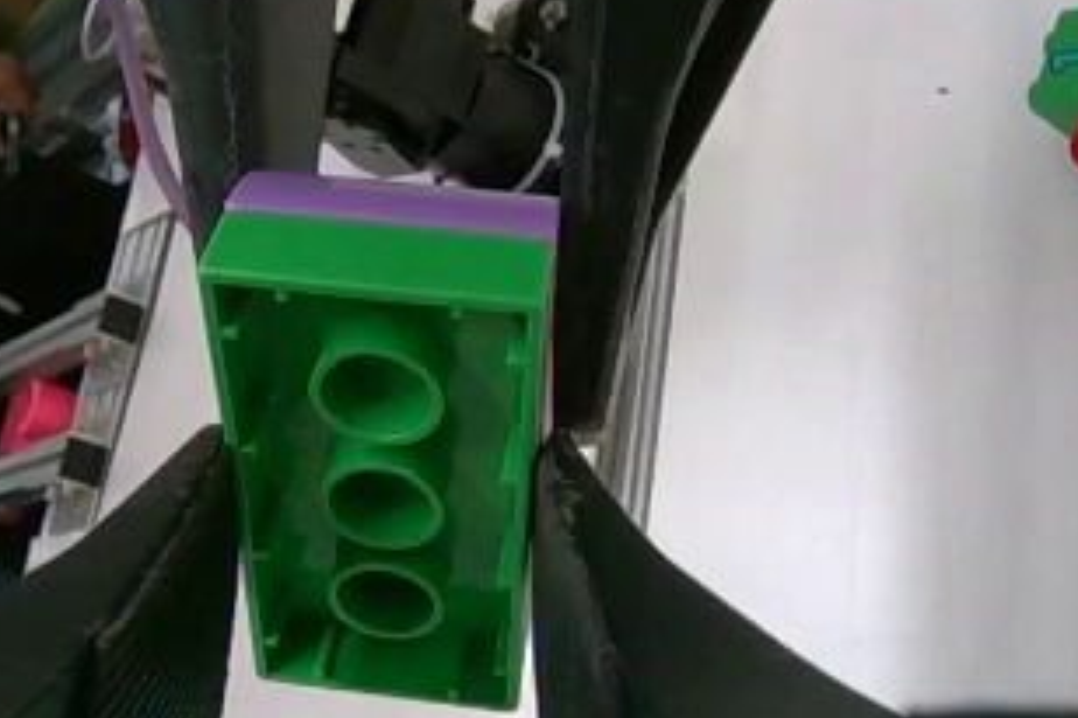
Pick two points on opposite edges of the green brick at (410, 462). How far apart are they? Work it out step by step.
Physical size ≈ 2.9 cm
Edges: (236, 449), (529, 471)
Size in pixels = √((529 − 236)² + (471 − 449)²) = 294 px
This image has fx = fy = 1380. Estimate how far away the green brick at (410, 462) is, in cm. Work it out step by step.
Distance = focal length × physical size ÷ size in pixels = 1380 × 2.9 ÷ 294 = 13.6 cm
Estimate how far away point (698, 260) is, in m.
0.54
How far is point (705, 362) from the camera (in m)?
0.51
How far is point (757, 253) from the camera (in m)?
0.51
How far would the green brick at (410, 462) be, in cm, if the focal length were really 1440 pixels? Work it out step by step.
Distance = focal length × physical size ÷ size in pixels = 1440 × 2.9 ÷ 294 = 14.2 cm
